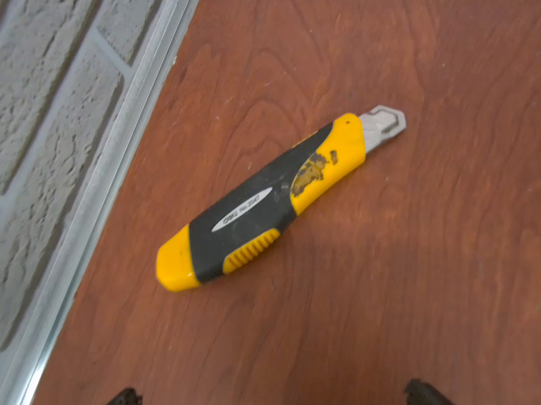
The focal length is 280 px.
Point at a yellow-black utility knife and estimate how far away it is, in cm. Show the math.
Location: (244, 222)
Edges: (162, 284), (397, 109)
Apparent size = sqrt((397 - 162)^2 + (284 - 109)^2) = 293 px
Actual size: about 16.0 cm
Distance = focal length * actual size / apparent size = 280 * 16.0 / 293 = 15.3 cm
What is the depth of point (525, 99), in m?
0.15
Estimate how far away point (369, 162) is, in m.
0.16
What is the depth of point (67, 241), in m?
0.25
